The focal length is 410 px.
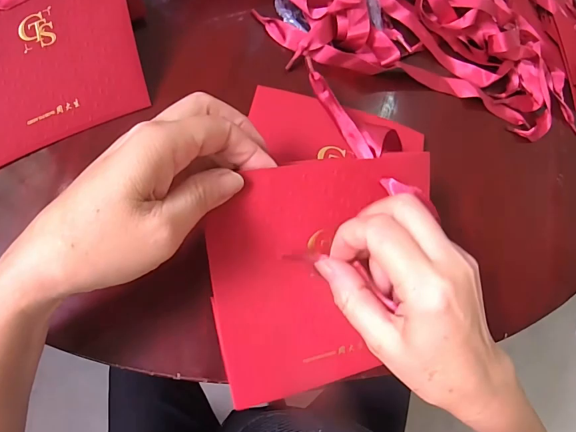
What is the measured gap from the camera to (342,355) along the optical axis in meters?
0.246

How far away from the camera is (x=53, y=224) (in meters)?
0.144

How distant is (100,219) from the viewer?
5.73 inches

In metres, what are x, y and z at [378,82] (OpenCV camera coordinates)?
(0.079, -0.121, 0.350)

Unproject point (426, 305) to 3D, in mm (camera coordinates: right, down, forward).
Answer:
(63, 40, 176)

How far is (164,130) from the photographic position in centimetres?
16.2

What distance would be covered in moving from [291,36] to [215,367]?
0.270 metres

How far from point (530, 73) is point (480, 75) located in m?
0.084

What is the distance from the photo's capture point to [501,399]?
0.191m

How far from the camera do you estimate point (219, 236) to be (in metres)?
0.211

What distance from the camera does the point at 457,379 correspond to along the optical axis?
18.2cm

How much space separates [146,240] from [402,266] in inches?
4.42

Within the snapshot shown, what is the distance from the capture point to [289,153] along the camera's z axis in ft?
0.965

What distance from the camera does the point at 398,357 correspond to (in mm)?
192

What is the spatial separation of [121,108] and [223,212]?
0.447ft

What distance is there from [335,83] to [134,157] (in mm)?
228

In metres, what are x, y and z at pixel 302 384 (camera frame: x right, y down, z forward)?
(0.008, 0.102, 0.236)
